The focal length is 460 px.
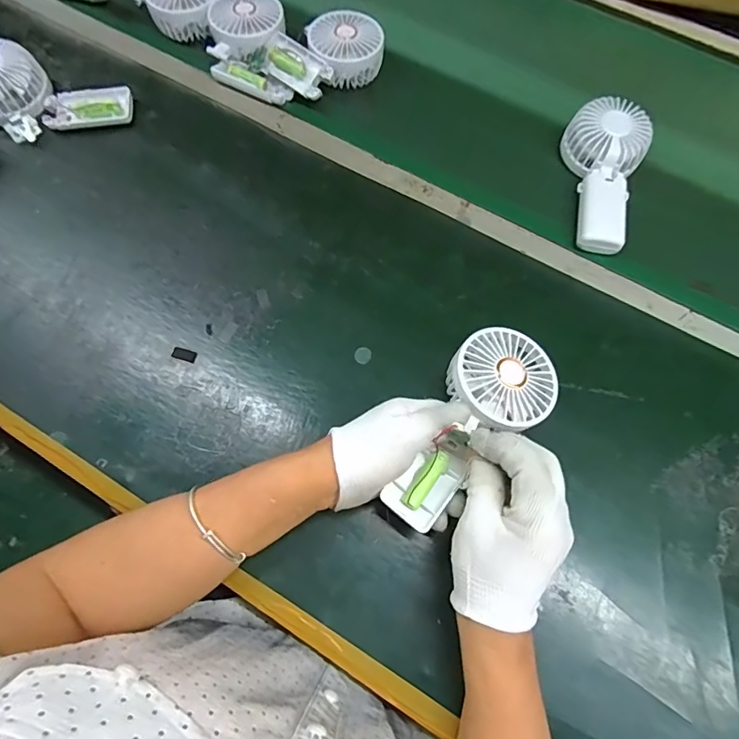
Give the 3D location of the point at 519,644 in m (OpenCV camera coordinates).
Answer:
(0.097, 0.178, 0.295)

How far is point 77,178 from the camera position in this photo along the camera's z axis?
0.517 meters

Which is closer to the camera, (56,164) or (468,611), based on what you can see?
(468,611)

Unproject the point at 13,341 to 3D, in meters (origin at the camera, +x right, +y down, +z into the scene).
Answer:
(-0.339, -0.026, 0.442)

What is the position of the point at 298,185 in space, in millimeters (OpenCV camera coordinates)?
(-76, -196, 505)

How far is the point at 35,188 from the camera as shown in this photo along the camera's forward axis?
1.674 feet

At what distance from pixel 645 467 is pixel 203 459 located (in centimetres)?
38.4

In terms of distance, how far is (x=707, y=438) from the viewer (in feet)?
1.330

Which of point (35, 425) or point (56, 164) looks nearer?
point (35, 425)

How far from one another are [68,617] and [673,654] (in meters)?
0.437

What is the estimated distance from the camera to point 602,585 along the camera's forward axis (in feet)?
1.201

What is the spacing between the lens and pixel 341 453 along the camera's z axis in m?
0.324

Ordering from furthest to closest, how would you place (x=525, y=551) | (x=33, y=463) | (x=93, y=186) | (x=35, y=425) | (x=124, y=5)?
(x=33, y=463), (x=124, y=5), (x=93, y=186), (x=35, y=425), (x=525, y=551)

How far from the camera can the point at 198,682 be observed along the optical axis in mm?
242

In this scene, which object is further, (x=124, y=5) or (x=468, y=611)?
(x=124, y=5)

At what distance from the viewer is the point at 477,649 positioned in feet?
0.982

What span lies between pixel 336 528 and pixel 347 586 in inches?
1.85

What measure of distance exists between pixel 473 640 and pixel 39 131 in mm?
663

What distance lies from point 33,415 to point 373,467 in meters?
0.320

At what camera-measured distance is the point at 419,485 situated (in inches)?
13.89

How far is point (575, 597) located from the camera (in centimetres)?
36.5

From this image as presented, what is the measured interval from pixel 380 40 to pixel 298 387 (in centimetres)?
42.3

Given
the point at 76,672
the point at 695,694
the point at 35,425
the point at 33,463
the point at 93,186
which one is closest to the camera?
the point at 76,672
